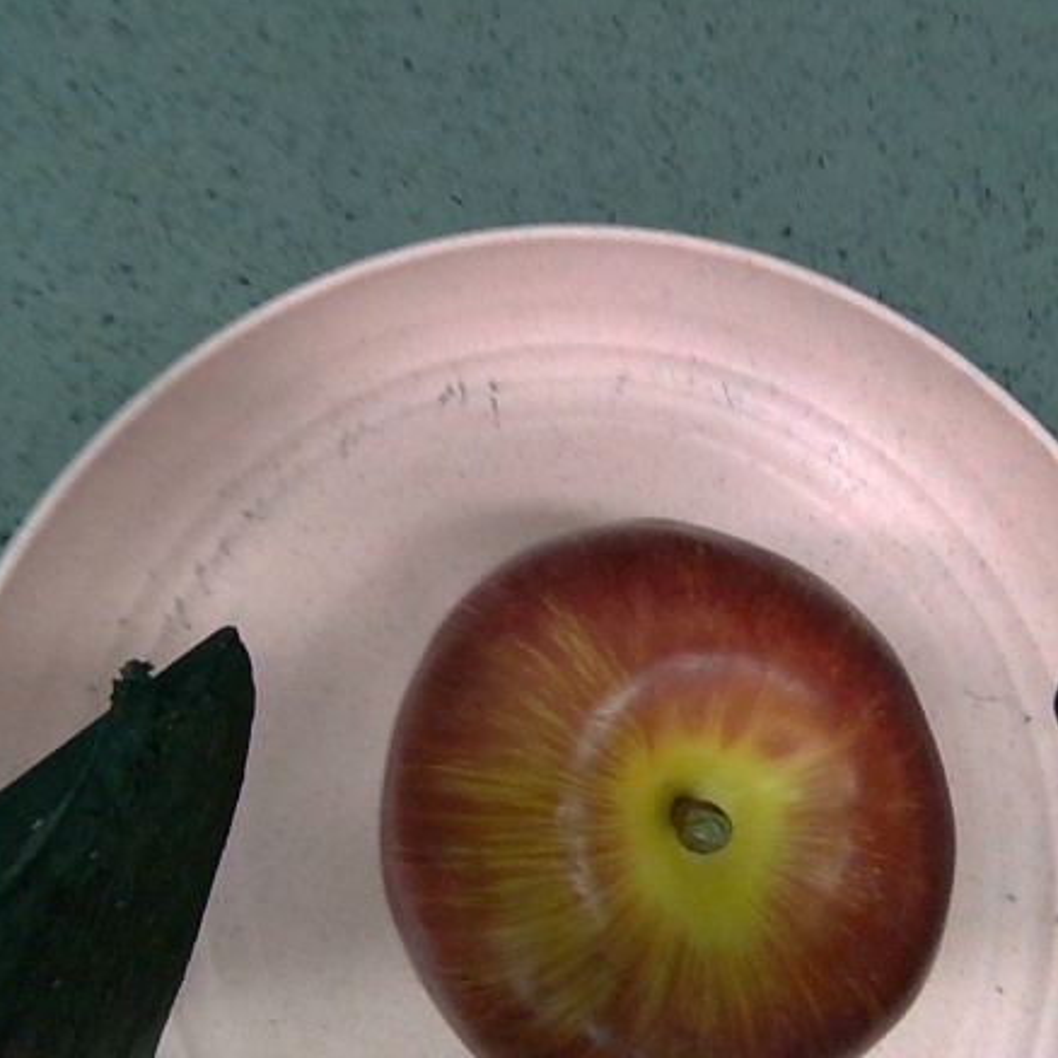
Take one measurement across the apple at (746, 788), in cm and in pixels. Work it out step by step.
True size ~ 7.0 cm
Endpoints: (385, 788), (945, 788)
Size in pixels = 945 - 385 = 560 px
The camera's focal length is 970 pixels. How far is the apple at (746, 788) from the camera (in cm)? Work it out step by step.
Distance from the camera = focal length * true size / size in pixels = 970 * 7.0 / 560 = 12.1 cm
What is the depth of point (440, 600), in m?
0.19
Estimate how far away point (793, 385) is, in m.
0.20
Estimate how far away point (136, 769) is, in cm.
7.7
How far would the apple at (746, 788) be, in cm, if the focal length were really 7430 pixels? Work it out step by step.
Distance from the camera = focal length * true size / size in pixels = 7430 * 7.0 / 560 = 92.9 cm
